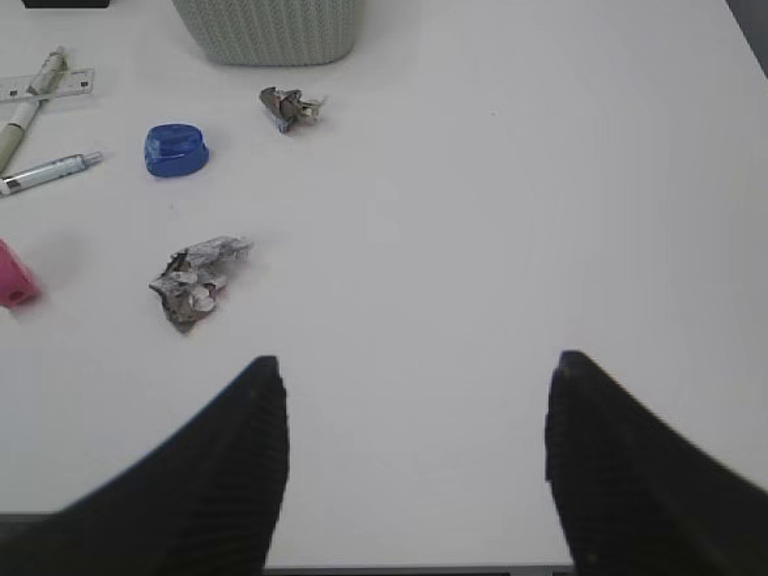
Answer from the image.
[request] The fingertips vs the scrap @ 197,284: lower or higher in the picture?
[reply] The fingertips are lower in the picture.
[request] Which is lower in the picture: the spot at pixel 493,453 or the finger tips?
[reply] The spot at pixel 493,453 is lower in the picture.
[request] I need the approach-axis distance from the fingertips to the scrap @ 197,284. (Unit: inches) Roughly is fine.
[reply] That'd be 9 in.
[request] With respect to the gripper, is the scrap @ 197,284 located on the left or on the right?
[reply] That's left.
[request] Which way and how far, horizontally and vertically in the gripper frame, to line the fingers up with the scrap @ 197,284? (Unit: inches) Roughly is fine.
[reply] You'd move 5 in left and 4 in down.
